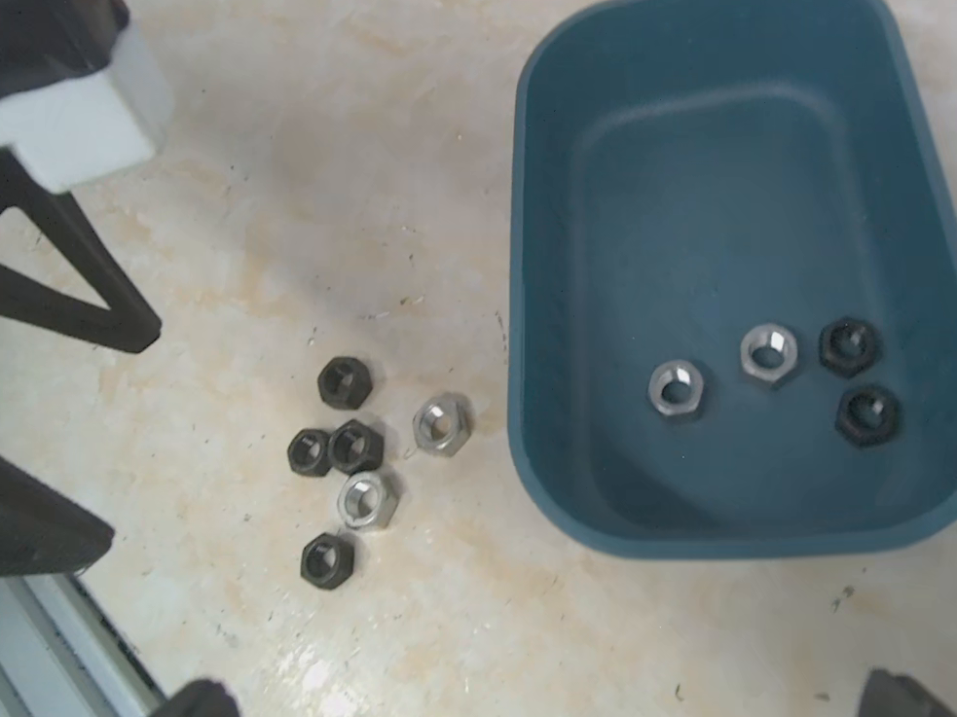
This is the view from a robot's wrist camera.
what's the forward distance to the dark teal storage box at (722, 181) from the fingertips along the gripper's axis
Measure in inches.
10.3 inches
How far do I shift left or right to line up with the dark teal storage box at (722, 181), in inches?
right 3.3 inches
